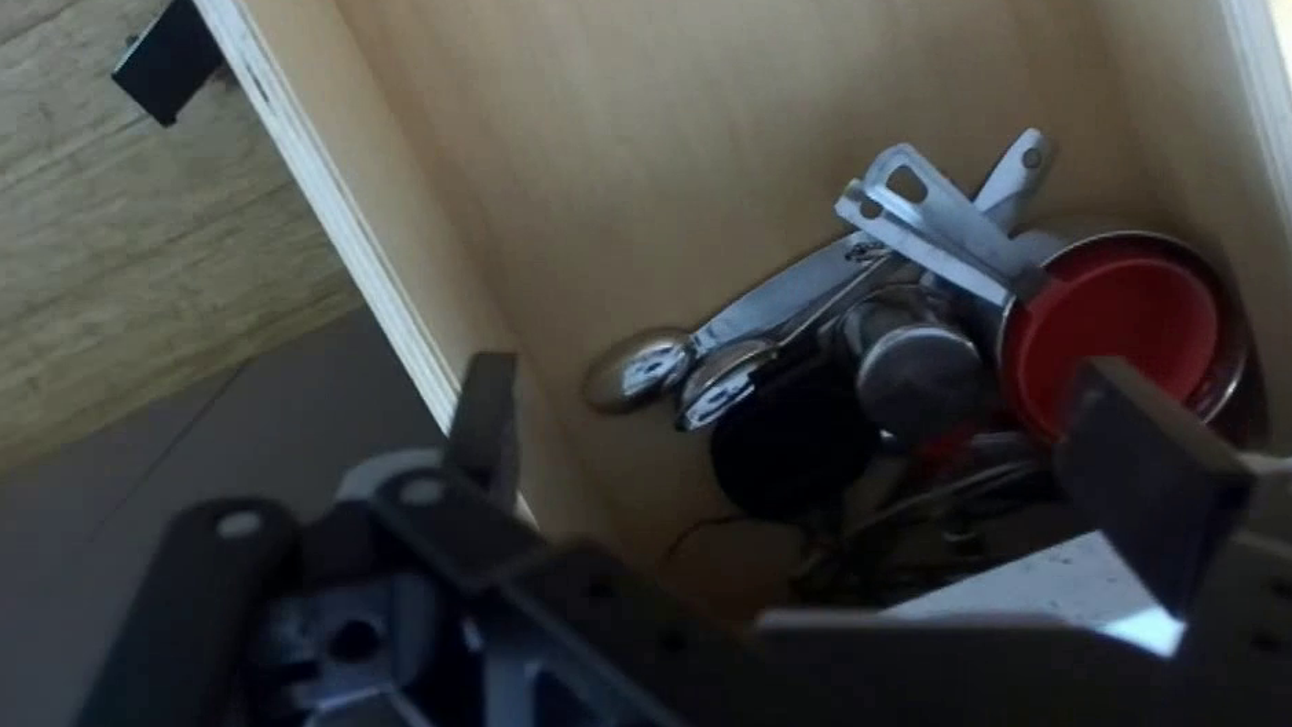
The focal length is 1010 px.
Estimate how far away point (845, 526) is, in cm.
41.2
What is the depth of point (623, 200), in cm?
38.2
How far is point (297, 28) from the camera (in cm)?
31.5
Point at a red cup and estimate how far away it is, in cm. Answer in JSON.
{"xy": [1126, 313], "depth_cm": 34.9}
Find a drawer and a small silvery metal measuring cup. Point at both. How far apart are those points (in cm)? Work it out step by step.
Drawer: at (589, 17), depth ≈ 36.1 cm
Small silvery metal measuring cup: at (922, 372), depth ≈ 36.6 cm
Gap across the image ≈ 17.5 cm
Depth gap = 36.6 − 36.1 = 0.5 cm
Distance = √(gap across the image² + depth gap²) = √(17.5² + 0.5²) = 17.5 cm
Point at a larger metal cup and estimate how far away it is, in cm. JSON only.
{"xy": [1233, 368], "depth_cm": 34.8}
